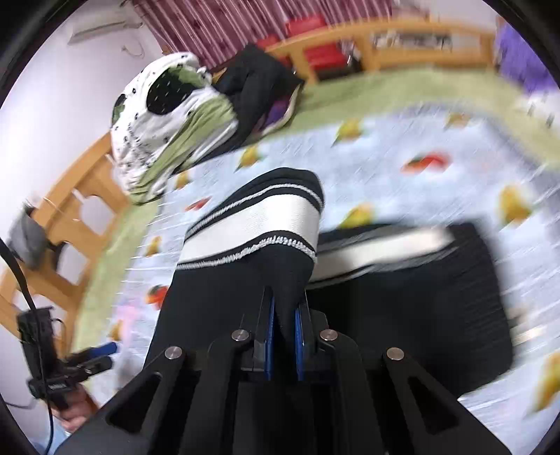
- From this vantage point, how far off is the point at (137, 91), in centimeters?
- 55 cm
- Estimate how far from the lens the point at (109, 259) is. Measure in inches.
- 24 in
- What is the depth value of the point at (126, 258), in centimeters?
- 55 cm
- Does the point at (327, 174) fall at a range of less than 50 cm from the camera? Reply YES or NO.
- YES
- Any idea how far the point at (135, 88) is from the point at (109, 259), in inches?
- 27 in
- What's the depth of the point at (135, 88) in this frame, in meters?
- 0.55 m
